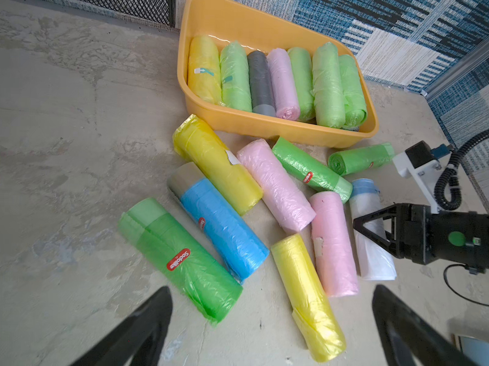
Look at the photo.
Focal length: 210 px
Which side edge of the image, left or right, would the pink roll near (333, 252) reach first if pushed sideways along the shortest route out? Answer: Right.
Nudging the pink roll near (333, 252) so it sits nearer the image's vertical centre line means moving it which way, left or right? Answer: Left.
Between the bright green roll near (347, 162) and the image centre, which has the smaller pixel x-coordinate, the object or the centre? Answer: The centre.
